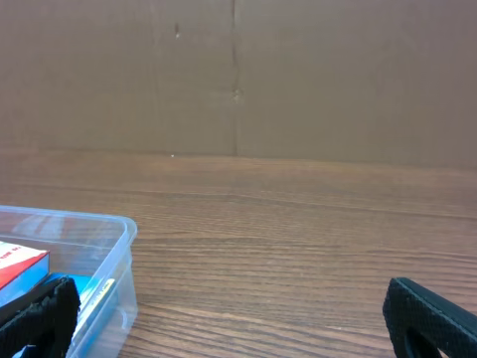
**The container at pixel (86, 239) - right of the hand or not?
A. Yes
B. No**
B

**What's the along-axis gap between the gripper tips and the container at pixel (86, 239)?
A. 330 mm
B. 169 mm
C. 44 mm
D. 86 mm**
B

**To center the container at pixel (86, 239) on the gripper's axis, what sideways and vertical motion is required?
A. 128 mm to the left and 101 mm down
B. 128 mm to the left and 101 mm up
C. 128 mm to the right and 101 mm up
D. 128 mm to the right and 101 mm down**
A

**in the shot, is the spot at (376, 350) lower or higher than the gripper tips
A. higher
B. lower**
B

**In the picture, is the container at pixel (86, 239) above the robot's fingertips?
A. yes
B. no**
A

